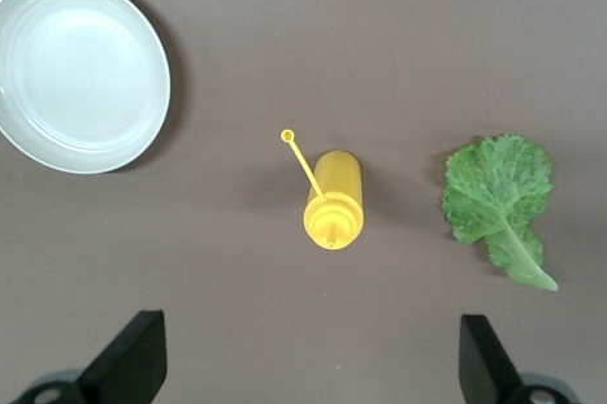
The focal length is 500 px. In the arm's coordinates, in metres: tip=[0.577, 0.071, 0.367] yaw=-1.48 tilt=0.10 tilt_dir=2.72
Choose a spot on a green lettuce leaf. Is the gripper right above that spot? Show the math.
Green lettuce leaf: pixel (498, 189)
Spot straight below the gripper: (353, 129)
Offset right in the image ≈ 0.148 m
Offset up in the image ≈ -0.060 m
Image right, in the arm's axes = (cos(yaw), sin(yaw)) = (cos(-1.48), sin(-1.48)) = (0.091, -0.996)
Image up, in the arm's axes = (-sin(yaw), cos(yaw)) = (0.996, 0.091)
Move = offset right × image right + offset up × image up = 0.148 × (0.091, -0.996) + (-0.060) × (0.996, 0.091) = (-0.046, -0.153) m
New position = tip + move = (0.577, 0.071) + (-0.046, -0.153) = (0.531, -0.082) m
Length of the move = √((-0.046)² + (-0.153)²) = 0.160 m
Lined up (within 0.02 m)? 0.160 ≥ 0.02, so no
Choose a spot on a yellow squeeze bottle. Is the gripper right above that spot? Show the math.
Yellow squeeze bottle: pixel (334, 214)
Spot straight below the gripper: (353, 129)
Offset right in the image ≈ -0.010 m
Offset up in the image ≈ -0.040 m
Image right, in the arm's axes = (cos(yaw), sin(yaw)) = (cos(-1.48), sin(-1.48)) = (0.091, -0.996)
Image up, in the arm's axes = (-sin(yaw), cos(yaw)) = (0.996, 0.091)
Move = offset right × image right + offset up × image up = -0.010 × (0.091, -0.996) + (-0.040) × (0.996, 0.091) = (-0.041, 0.006) m
New position = tip + move = (0.577, 0.071) + (-0.041, 0.006) = (0.536, 0.077) m
Length of the move = √((-0.041)² + 0.006²) = 0.041 m
Lined up (within 0.02 m)? 0.041 ≥ 0.02, so no
